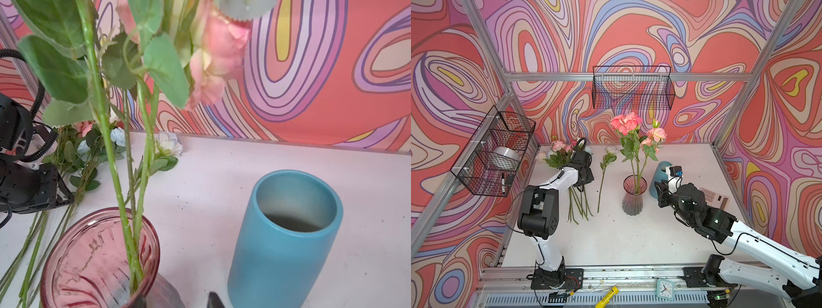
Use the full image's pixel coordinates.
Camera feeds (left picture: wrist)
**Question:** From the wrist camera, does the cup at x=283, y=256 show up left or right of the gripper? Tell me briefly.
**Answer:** Going by the photo, right.

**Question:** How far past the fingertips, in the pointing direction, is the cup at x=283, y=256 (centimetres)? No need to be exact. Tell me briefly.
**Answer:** 8 cm more.

